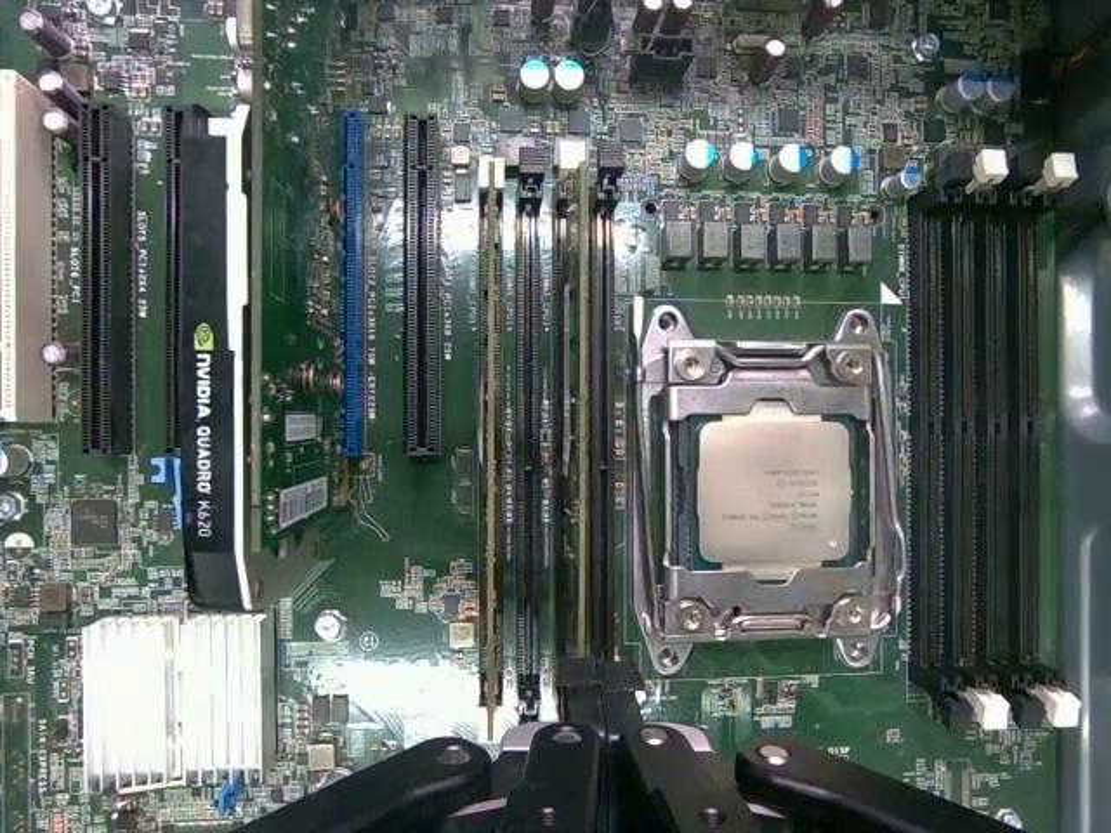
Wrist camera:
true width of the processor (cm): 4.4
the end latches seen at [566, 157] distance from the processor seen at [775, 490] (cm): 10.4
